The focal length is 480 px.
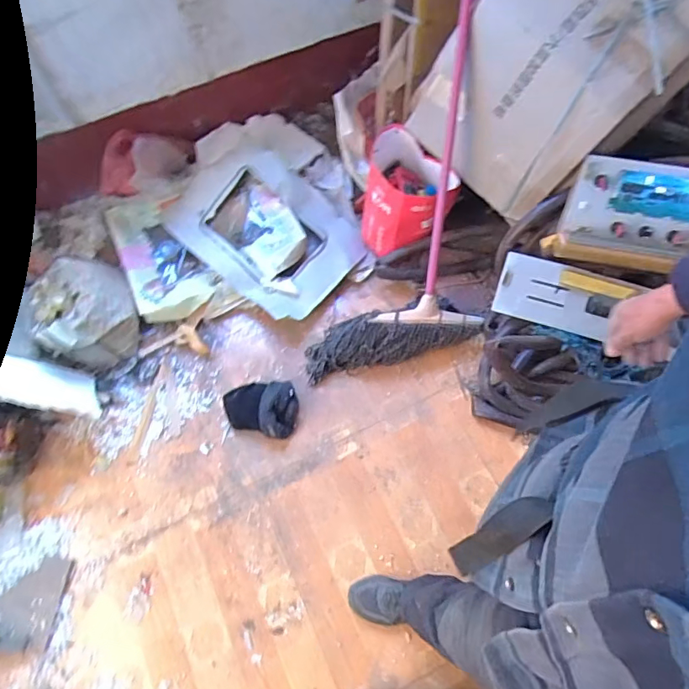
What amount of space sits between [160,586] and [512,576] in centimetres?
112.9

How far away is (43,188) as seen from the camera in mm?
1615

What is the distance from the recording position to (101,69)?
4.592 ft

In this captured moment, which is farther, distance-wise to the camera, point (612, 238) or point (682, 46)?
point (612, 238)

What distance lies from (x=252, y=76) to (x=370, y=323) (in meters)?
0.906

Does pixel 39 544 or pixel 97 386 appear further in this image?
pixel 97 386

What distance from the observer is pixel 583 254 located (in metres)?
1.278

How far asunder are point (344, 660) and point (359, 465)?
474 millimetres

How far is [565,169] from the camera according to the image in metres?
1.249

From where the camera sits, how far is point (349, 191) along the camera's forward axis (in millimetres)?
1680

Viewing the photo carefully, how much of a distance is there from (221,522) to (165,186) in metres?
1.021

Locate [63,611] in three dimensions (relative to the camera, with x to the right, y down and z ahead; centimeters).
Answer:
(-71.5, 67.9, 122.7)

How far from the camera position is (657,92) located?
1.036m

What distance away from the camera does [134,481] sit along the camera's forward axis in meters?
1.353

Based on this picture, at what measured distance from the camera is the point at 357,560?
4.209 ft

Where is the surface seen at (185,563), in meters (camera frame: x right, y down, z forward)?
(-0.424, 0.582, 1.283)

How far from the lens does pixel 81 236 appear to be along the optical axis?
1623mm

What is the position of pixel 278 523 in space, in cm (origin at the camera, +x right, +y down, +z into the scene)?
(-18.1, 49.4, 132.7)

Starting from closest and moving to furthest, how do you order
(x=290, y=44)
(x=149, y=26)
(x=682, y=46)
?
(x=682, y=46), (x=149, y=26), (x=290, y=44)

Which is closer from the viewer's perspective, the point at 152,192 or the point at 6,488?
the point at 6,488

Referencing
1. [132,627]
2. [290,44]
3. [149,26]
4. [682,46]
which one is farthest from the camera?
[290,44]

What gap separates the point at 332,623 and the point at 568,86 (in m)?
1.429

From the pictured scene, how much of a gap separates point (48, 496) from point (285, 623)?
2.375 ft
